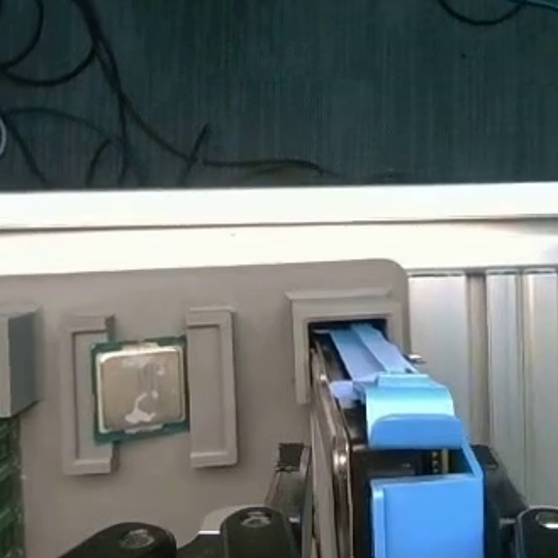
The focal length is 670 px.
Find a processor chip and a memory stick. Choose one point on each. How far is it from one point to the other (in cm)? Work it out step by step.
Processor chip: pixel (141, 387), depth ≈ 25.7 cm
Memory stick: pixel (2, 477), depth ≈ 24.5 cm
Gap across the image ≈ 5.7 cm
Depth gap = 25.7 − 24.5 = 1.2 cm
Straight-line distance = √(gap across the image² + depth gap²) = √(5.7² + 1.2²) = 5.8 cm
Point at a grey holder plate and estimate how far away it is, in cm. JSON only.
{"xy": [151, 295], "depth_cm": 26.7}
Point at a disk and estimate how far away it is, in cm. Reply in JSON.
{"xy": [396, 382], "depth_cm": 14.1}
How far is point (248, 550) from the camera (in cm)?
9.8
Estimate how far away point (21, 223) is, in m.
0.272
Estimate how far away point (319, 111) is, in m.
1.118
